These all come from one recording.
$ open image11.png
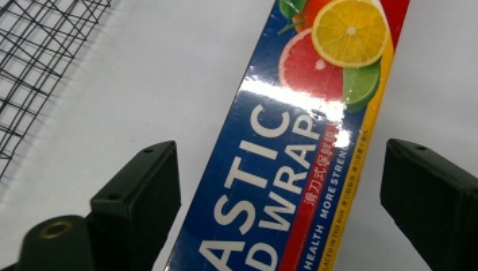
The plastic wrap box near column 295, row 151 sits 101 mm from the camera.
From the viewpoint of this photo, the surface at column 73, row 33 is 191 mm away.
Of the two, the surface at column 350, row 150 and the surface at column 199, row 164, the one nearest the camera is the surface at column 350, row 150.
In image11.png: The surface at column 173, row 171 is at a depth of 89 mm.
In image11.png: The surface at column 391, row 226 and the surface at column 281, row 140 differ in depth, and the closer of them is the surface at column 281, row 140.
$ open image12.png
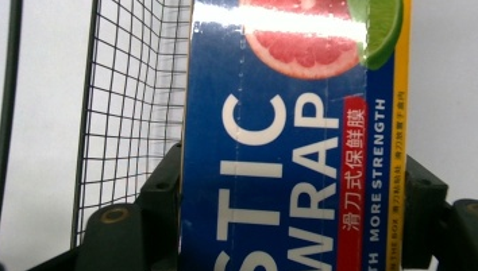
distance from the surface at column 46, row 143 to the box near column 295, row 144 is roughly 269 mm
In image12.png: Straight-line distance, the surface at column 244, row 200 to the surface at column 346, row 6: 44 mm.
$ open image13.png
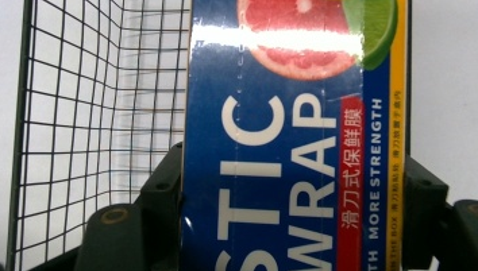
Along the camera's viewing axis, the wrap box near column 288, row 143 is 59 mm out.
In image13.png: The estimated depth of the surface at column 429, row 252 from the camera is 63 mm.
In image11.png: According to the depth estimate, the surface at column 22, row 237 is 161 mm from the camera.
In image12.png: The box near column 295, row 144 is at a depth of 57 mm.
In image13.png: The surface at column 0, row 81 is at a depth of 216 mm.
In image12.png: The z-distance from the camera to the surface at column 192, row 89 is 59 mm.
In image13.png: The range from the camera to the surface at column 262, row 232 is 59 mm.
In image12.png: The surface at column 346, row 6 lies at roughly 57 mm from the camera.
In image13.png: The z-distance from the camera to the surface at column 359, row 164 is 58 mm.
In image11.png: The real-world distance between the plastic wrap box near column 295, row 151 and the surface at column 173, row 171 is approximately 41 mm.
